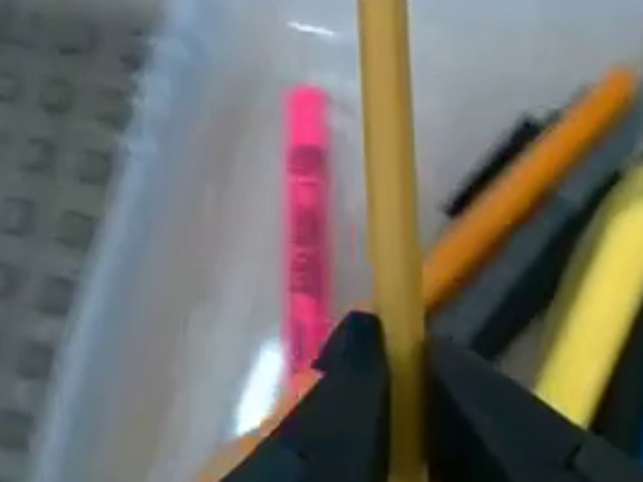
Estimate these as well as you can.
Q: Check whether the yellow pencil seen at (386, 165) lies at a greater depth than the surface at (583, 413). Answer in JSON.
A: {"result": false}
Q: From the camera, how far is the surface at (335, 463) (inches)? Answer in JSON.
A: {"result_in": 3}
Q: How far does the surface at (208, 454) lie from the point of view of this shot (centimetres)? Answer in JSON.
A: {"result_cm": 18}
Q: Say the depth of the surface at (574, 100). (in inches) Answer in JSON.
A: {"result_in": 7}
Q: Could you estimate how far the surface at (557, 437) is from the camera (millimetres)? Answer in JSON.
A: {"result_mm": 74}
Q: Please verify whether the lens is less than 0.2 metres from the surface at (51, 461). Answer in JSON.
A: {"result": true}
